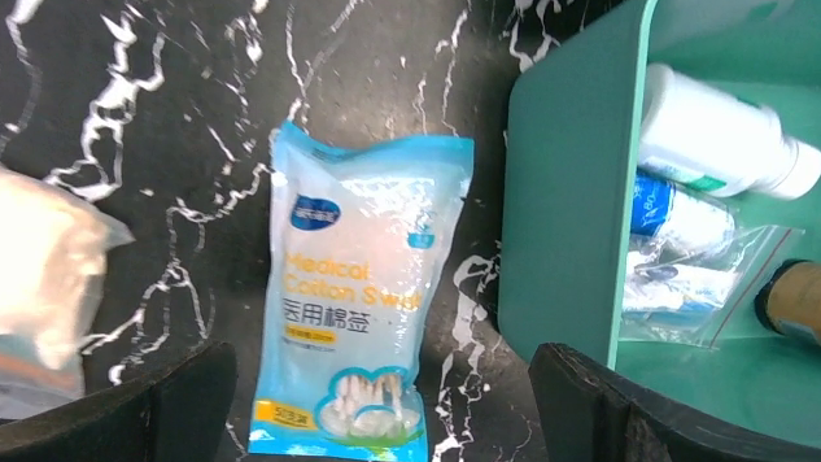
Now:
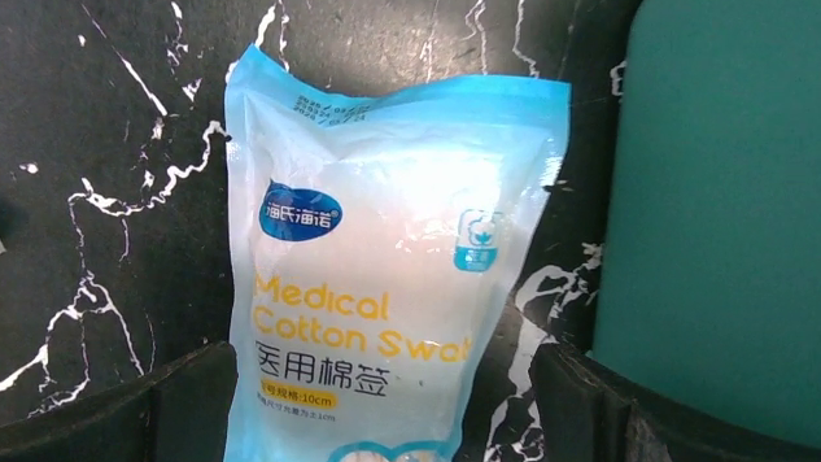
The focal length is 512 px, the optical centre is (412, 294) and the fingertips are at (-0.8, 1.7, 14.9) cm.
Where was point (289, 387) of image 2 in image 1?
[305, 329]
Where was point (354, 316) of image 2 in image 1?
[347, 277]
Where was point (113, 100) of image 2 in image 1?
[202, 152]
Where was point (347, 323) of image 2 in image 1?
[343, 282]
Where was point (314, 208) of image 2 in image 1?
[324, 209]
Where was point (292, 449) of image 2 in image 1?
[305, 376]
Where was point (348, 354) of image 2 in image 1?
[343, 304]
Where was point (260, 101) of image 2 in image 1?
[293, 150]
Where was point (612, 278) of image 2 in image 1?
[509, 263]
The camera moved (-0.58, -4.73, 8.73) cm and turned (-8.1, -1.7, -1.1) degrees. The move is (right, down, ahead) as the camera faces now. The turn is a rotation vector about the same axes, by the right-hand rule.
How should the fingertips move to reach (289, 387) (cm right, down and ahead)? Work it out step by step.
Match in image 1: (305, 329)
Lens distortion: small
Without the rotation = (305, 329) rotated by (8.1, 1.7, 1.1) degrees = (321, 255)
Shift in y = 255 - 387 = -132 px
Pixels from centre = 255 - 294 = -39 px
Depth = (focal length * move down - pixels from centre * move ahead) / shift = (512 * (-4.73) - (-39) * 8.73) / (-132) = (-2421.76 - (-340.47)) / (-132) = -2081.29 / (-132) = 15.8 cm
Right of the camera = (x - centre x) * depth / focal length = (289 - 412) * 15.8 / 512 = -3.8 cm
Down from the camera = (y - centre y) * depth / focal length = (387 - 294) * 15.8 / 512 = 2.9 cm
From the fingertips = (right, down, depth) - fingertips = (-3.8, 2.9, 15.8) - (-0.8, 1.7, 14.9) = (-3.0, 1.2, 0.9) cm
Is that point where the fingertips would close? maybe
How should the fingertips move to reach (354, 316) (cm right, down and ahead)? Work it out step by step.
Match in image 1: (347, 277)
Lens distortion: small
Without the rotation = (347, 277) rotated by (8.1, 1.7, 1.1) degrees = (363, 203)
Shift in y = 203 - 316 = -113 px
Pixels from centre = 203 - 294 = -91 px
Depth = (focal length * move down - pixels from centre * move ahead) / shift = (512 * (-4.73) - (-91) * 8.73) / (-113) = (-2421.76 - (-794.43)) / (-113) = -1627.33 / (-113) = 14.4 cm
Right of the camera = (x - centre x) * depth / focal length = (354 - 412) * 14.4 / 512 = -1.6 cm
Down from the camera = (y - centre y) * depth / focal length = (316 - 294) * 14.4 / 512 = 0.6 cm
From the fingertips = (right, down, depth) - fingertips = (-1.6, 0.6, 14.4) - (-0.8, 1.7, 14.9) = (-0.8, -1.1, -0.5) cm
Is that point where the fingertips would close? maybe
